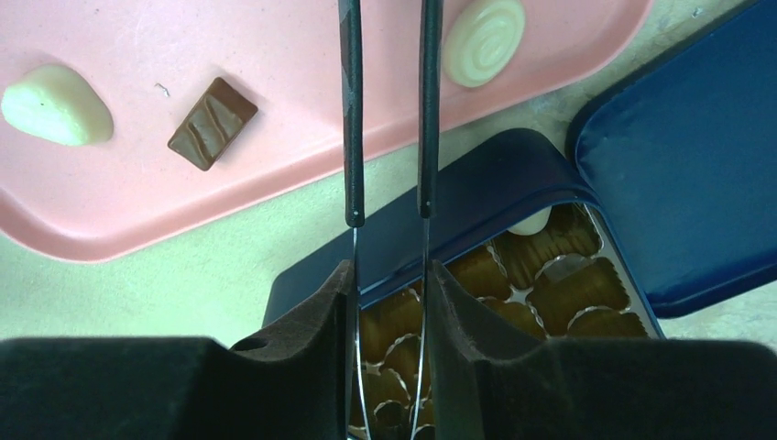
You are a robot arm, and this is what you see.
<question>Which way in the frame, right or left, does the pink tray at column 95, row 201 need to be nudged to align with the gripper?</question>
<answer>right</answer>
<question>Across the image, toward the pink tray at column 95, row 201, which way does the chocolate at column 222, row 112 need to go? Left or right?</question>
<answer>left</answer>
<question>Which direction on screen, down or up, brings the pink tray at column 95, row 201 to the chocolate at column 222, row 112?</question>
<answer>up</answer>
